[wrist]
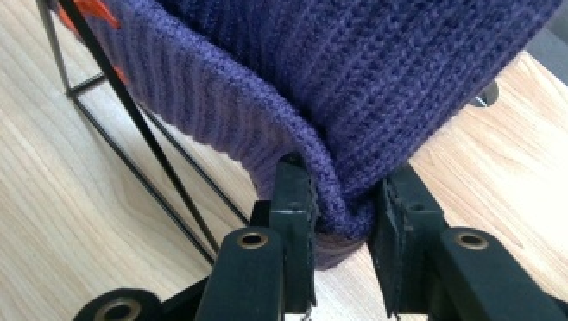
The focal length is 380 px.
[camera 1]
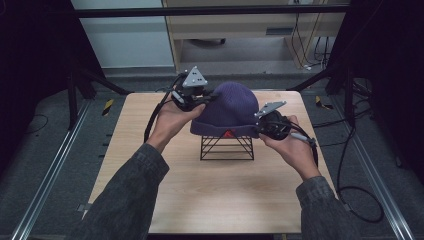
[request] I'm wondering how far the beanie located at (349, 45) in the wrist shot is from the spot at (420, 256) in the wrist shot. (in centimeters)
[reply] About 4.1 cm
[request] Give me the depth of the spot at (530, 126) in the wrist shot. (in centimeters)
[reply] About 32.2 cm
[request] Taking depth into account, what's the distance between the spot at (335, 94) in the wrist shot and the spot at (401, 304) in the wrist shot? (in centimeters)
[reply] About 4.3 cm
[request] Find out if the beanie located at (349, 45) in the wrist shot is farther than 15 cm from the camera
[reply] No
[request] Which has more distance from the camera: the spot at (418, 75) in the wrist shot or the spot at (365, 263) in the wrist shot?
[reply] The spot at (365, 263) in the wrist shot
